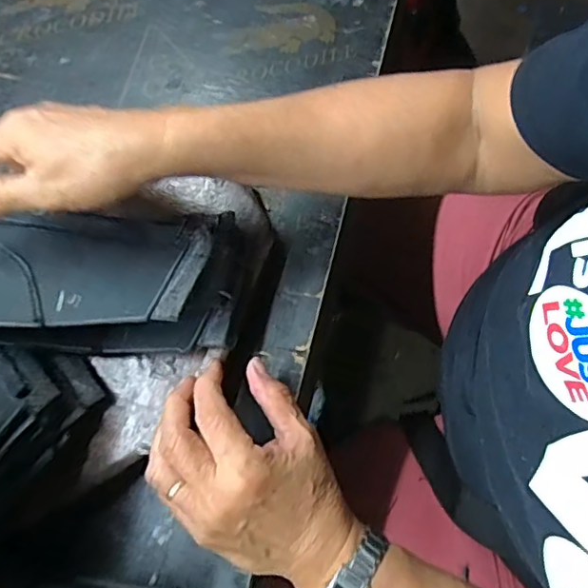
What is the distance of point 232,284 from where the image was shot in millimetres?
397

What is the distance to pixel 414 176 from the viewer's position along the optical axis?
0.35 m

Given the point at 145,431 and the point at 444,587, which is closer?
the point at 444,587

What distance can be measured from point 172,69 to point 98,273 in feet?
0.71

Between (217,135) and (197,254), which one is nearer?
(217,135)

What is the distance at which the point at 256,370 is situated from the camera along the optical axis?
376mm

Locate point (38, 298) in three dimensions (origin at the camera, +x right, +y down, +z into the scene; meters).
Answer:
(-0.146, -0.002, 0.363)

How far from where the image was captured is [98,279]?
0.37 m

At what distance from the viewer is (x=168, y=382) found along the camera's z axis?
1.302ft

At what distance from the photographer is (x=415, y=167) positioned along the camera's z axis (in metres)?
0.34

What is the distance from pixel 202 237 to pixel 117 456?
0.15 metres

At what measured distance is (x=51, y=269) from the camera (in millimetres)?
372

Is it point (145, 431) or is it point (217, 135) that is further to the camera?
point (145, 431)

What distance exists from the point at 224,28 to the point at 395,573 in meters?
0.45

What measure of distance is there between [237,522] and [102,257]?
0.18 metres

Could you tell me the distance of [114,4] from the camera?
1.670 ft

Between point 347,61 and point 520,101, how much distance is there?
22.6cm

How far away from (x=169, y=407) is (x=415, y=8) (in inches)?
28.77

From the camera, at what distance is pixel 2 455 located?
0.36 m

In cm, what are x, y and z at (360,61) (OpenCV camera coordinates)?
(6.1, -21.2, 46.5)

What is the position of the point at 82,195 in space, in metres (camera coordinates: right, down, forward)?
(-0.114, -0.058, 0.327)
